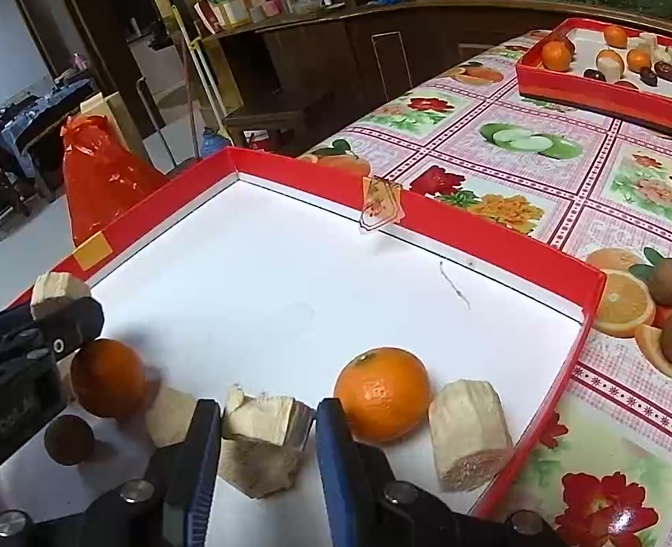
What is the distance between the camera and the spot at 210,359 (centimetres)? Answer: 18.6
the spot at 379,133 or the spot at 257,427 nearer to camera Answer: spot at 257,427
If I'm looking through this camera, how far away is the spot at 12,245 (centimetres)? Answer: 243.0
From this vantage point, how far off is the spot at 519,182 (centimetres)? Answer: 26.1
